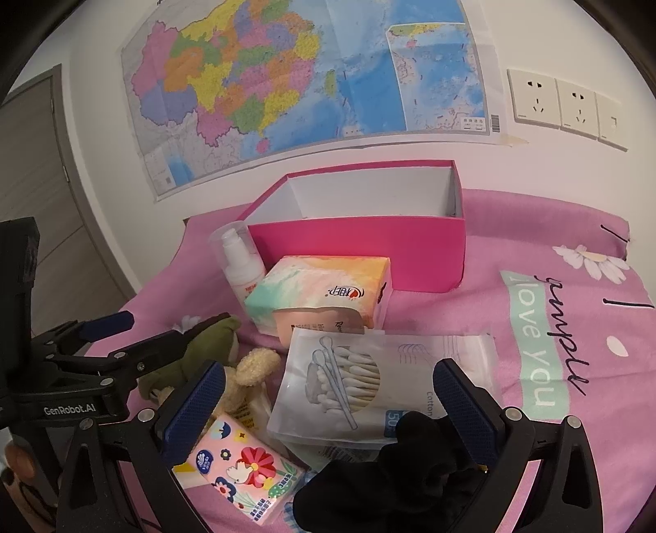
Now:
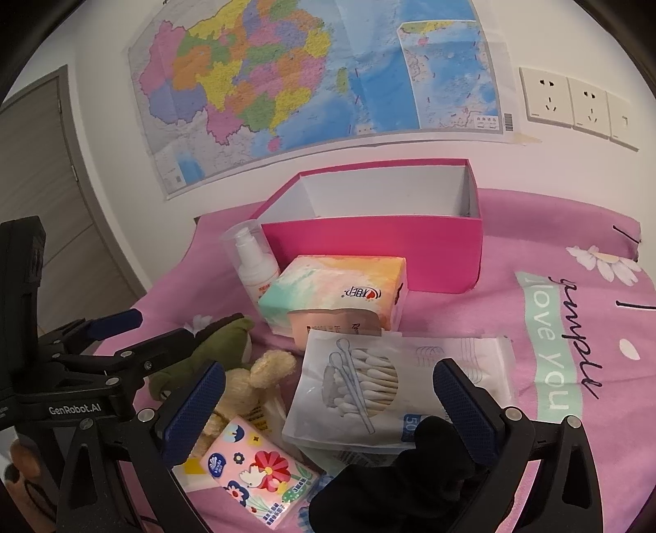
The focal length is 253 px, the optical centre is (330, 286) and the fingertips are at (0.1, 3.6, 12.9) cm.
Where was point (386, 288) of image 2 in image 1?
[369, 287]
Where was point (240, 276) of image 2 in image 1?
[227, 277]
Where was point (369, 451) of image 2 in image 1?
[353, 447]
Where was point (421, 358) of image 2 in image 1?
[403, 355]
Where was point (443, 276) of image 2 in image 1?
[427, 275]
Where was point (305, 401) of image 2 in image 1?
[289, 397]
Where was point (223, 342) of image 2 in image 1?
[212, 341]
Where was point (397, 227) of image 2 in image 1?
[382, 227]
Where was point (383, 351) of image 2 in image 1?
[365, 348]
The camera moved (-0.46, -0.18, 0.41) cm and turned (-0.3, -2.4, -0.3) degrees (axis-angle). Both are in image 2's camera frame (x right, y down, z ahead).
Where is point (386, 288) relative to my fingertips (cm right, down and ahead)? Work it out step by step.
Match in image 1: (369, 287)
Lens distortion: small
With the camera's turn undone = (369, 287) rotated by (0.3, 2.4, 0.3) degrees = (380, 286)
Shift in x = 380 - 386 = -6 px, too small to triangulate
Depth by eye ≈ 20.6 cm
Right of the camera = (x - centre x) * depth / focal length = (386 - 330) * 20.6 / 253 = 4.6 cm
Down from the camera = (y - centre y) * depth / focal length = (288 - 286) * 20.6 / 253 = 0.2 cm
From the fingertips = (right, down, depth) - fingertips = (4.6, 0.2, 20.6) - (0.1, 3.6, 12.9) = (4.5, -3.4, 7.7) cm
Would closing now pinch that exact spot? no
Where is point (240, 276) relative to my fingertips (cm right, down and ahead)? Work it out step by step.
Match in image 1: (227, 277)
Lens distortion: small
With the camera's turn undone = (227, 277) rotated by (0.3, 2.4, 0.3) degrees = (239, 275)
Shift in x = 239 - 240 = -1 px, too small to triangulate
Depth by eye ≈ 25.4 cm
Right of the camera ≈ -9.4 cm
Down from the camera ≈ -1.1 cm
From the fingertips = (right, down, depth) - fingertips = (-9.4, -1.1, 25.4) - (0.1, 3.6, 12.9) = (-9.5, -4.7, 12.5) cm
Would closing now pinch that exact spot? no
